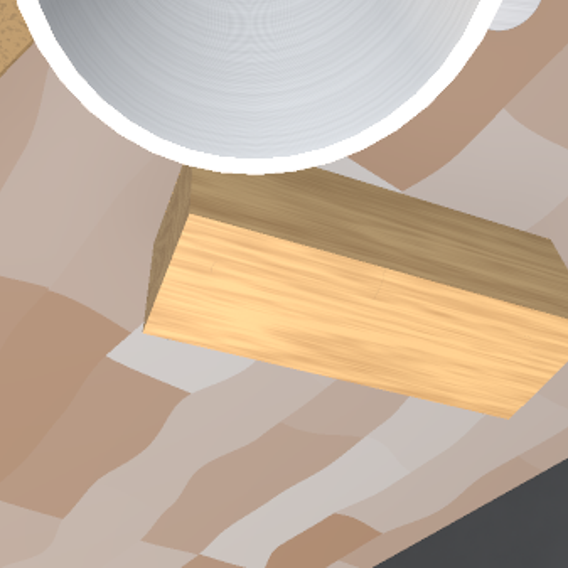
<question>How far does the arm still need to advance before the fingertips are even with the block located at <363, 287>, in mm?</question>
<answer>94 millimetres.</answer>
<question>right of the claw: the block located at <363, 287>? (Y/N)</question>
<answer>Y.</answer>
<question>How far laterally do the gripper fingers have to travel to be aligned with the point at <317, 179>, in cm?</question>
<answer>2.2 centimetres right.</answer>
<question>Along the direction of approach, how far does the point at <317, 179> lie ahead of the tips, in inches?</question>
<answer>5.2 inches.</answer>
